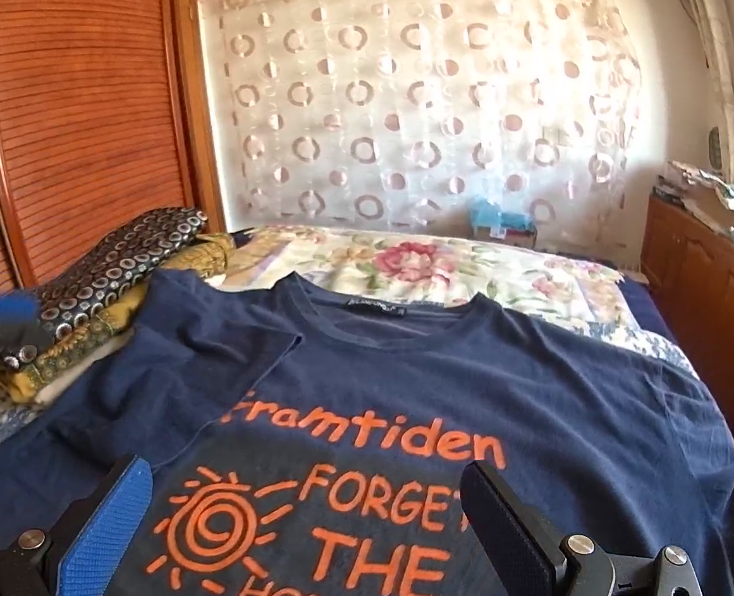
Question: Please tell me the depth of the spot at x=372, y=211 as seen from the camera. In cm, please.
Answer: 204.8

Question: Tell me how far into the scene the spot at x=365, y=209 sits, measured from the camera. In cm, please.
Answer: 205.1

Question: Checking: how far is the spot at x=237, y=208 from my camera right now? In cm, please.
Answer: 220.8

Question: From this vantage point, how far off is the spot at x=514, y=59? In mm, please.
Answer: 1526

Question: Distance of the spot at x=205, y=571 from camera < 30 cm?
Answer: yes

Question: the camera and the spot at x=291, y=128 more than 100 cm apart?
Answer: yes

